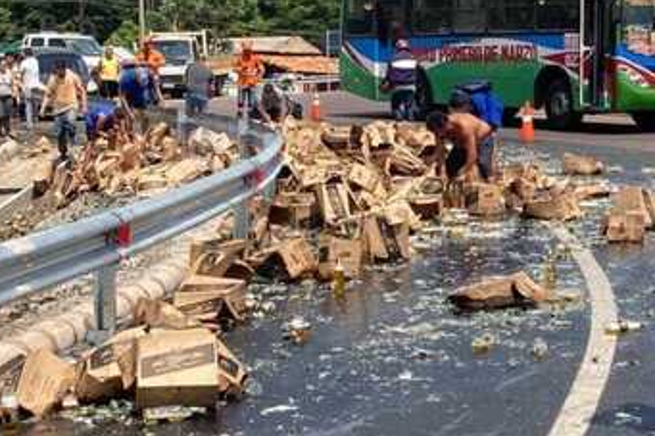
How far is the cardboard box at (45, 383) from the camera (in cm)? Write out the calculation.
Opposite edges: (57, 353), (29, 415)
True size ≈ 32.5 cm
Size in the image = √((57 - 29)² + (415 - 353)²) = 68 px
Focal length ≈ 1410 px
Distance = focal length · true size / size in the image = 1410 · 32.5 / 68 = 673.9 cm
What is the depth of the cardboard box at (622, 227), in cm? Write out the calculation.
Opposite edges: (604, 227), (646, 227)
True size ≈ 37.1 cm
Size in the image = 646 - 604 = 42 px
Distance = focal length · true size / size in the image = 1410 · 37.1 / 42 = 1245.5 cm
